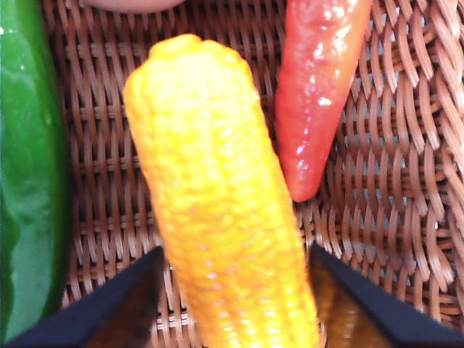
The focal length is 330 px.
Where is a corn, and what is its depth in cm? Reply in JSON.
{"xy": [226, 219], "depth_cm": 9.8}
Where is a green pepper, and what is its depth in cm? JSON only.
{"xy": [36, 210], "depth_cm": 11.3}
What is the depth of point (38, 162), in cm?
11.3
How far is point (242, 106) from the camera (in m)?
0.098
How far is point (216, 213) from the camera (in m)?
0.098
